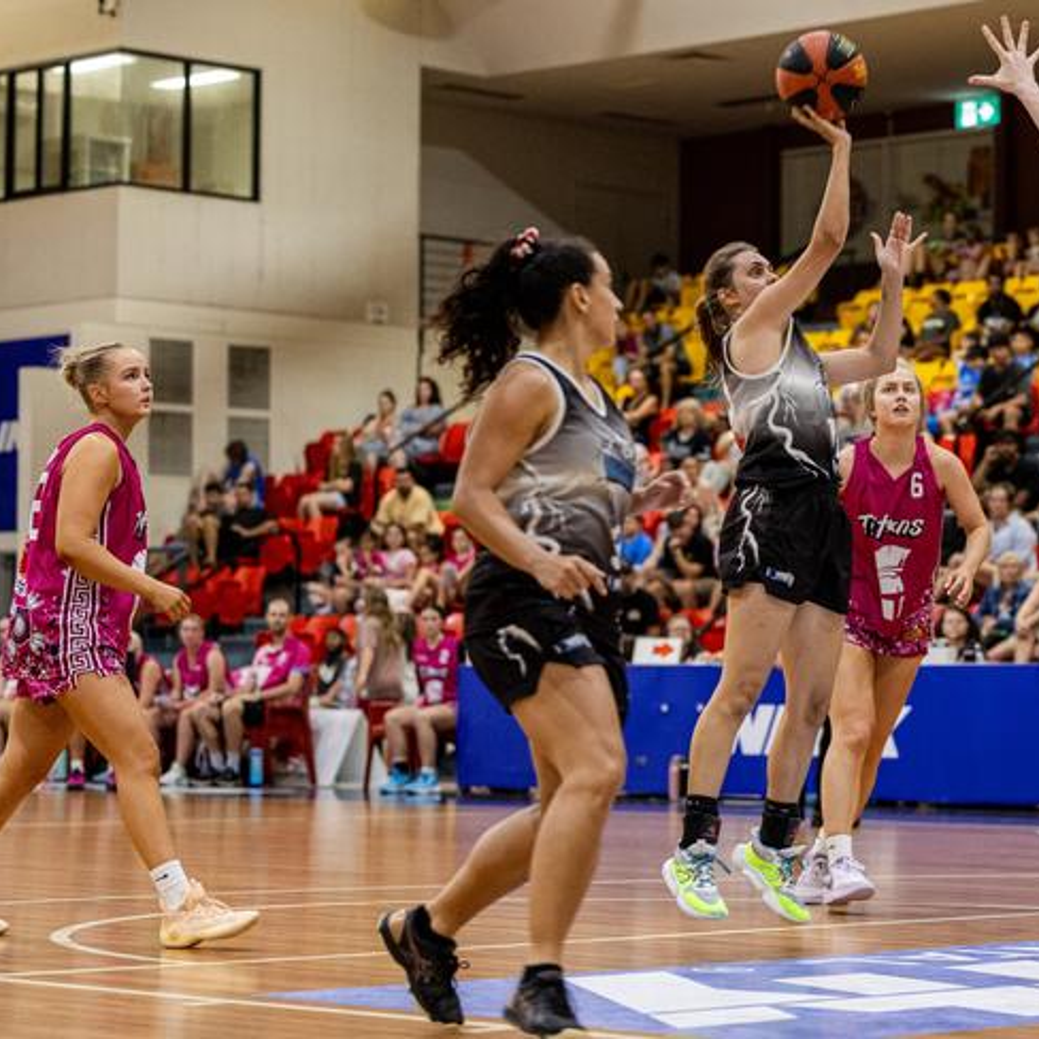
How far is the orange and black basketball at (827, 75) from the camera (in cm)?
735.9
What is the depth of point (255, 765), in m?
19.969
